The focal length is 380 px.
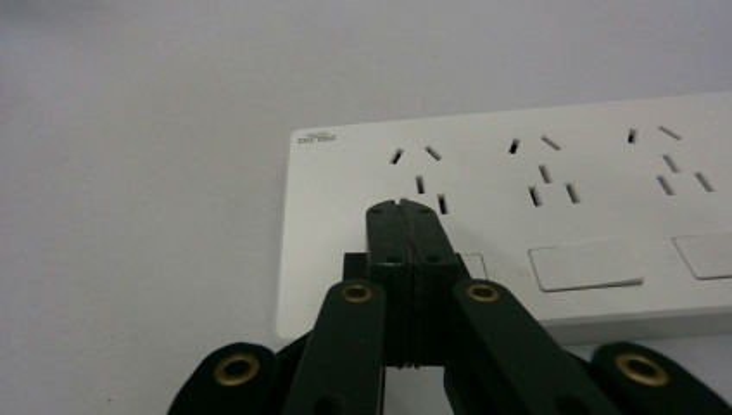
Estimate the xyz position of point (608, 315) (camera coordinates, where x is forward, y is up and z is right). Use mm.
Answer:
(103, -30, 67)

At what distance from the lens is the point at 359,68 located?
0.692ft

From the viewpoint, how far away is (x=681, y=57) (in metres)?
0.20

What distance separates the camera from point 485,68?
203 mm

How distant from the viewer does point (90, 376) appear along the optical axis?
0.409ft

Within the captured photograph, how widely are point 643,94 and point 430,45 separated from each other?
112 millimetres

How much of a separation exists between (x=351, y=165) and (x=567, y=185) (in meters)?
0.08

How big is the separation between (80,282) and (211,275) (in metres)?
0.05

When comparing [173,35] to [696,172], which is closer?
[696,172]

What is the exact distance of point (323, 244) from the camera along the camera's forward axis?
4.78 inches

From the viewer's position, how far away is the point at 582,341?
102 millimetres

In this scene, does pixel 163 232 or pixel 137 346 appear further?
pixel 163 232

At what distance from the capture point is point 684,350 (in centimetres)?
11.8

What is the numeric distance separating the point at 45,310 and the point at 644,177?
0.22 metres

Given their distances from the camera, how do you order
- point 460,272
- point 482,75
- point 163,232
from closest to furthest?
1. point 460,272
2. point 163,232
3. point 482,75

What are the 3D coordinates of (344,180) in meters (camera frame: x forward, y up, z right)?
(0.136, 0.010, -0.008)

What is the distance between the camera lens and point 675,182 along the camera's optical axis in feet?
0.41

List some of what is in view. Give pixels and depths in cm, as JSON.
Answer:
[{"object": "power strip", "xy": [589, 197], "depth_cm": 12.4}]
